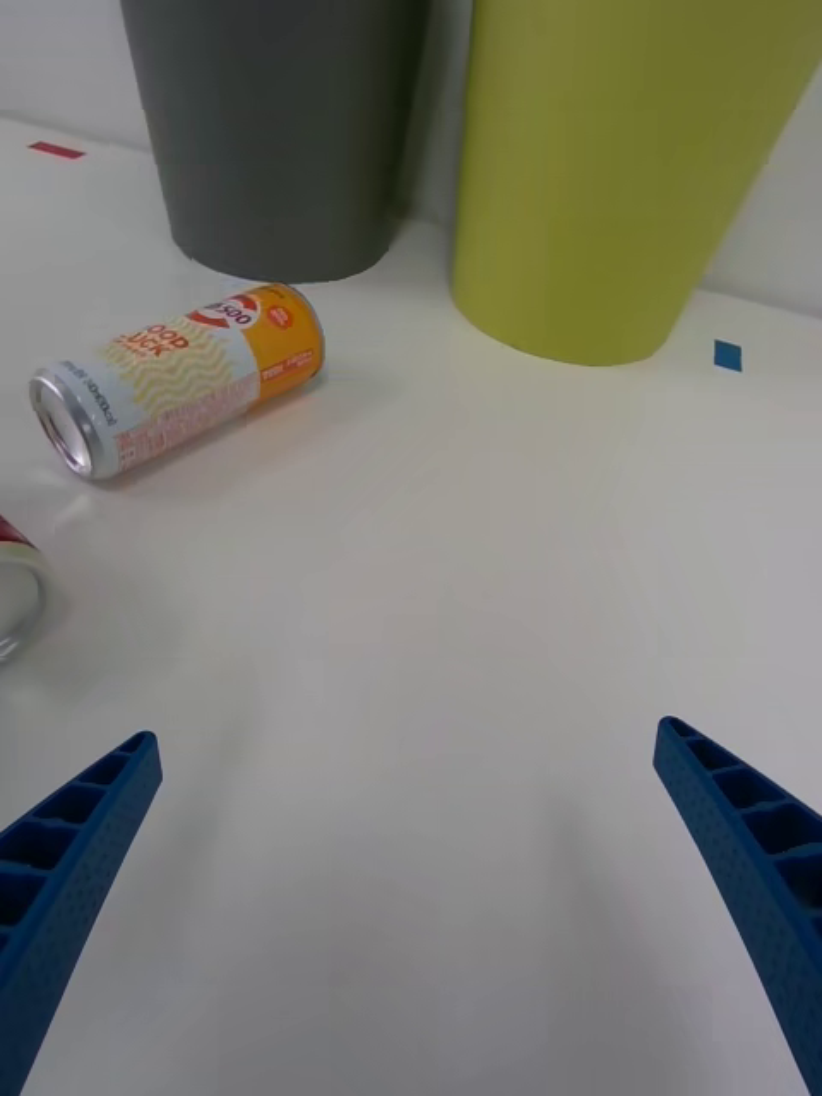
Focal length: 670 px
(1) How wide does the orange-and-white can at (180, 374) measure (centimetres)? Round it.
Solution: about 5 cm
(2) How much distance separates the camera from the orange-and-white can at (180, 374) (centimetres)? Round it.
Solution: about 30 cm
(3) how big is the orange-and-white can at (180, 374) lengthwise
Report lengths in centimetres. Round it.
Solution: about 14 cm
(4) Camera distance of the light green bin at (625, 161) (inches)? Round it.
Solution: about 13 in
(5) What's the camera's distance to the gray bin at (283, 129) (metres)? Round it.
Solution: about 0.39 m
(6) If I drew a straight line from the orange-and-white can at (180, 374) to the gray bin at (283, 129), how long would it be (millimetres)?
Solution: about 190 mm
